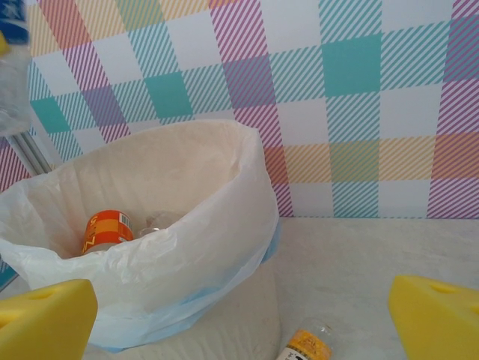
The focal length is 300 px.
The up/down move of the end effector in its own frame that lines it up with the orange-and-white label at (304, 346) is 26 cm down.
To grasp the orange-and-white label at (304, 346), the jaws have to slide right.
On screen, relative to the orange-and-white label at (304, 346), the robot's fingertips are higher.
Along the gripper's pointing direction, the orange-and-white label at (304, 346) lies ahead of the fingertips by 16 cm.
